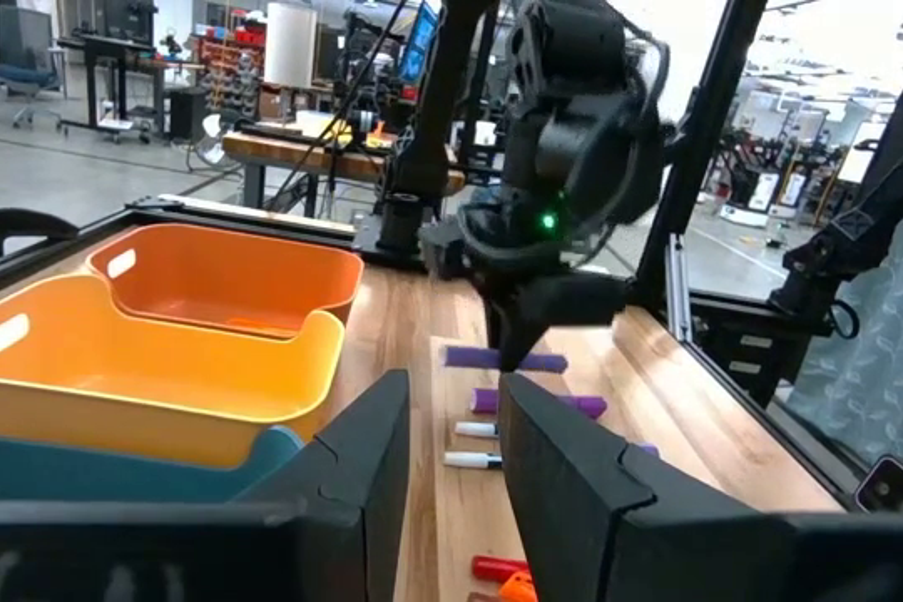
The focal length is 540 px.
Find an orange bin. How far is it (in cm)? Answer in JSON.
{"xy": [204, 276], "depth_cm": 56.0}
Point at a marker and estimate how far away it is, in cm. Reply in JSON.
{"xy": [457, 459], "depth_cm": 39.8}
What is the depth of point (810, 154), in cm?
395.5
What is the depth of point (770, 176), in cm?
411.2
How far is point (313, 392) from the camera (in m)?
0.395
